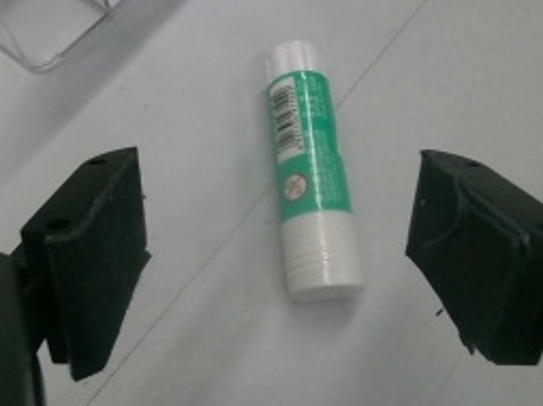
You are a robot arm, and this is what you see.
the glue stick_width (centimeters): 2.1
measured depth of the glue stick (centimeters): 14.9
